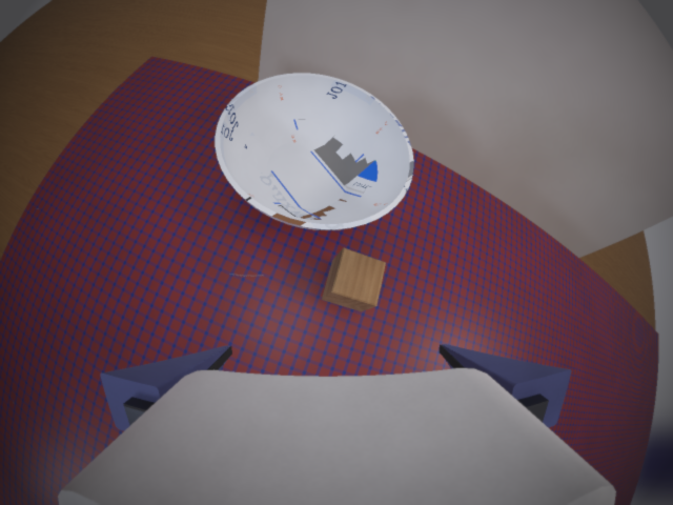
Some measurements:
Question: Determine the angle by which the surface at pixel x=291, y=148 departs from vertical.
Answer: About 90°.

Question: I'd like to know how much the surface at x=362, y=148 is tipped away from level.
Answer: About 49°.

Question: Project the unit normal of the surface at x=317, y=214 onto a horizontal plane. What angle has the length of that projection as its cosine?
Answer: About 43°.

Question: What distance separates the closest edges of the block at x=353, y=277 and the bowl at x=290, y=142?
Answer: About 1.4 cm.

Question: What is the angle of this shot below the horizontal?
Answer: About 66°.

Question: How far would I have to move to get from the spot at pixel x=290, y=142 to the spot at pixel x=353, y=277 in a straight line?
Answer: About 13.9 cm.

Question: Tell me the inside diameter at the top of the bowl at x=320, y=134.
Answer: About 14.2 cm.

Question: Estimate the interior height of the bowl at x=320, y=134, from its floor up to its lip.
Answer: About 4.9 cm.

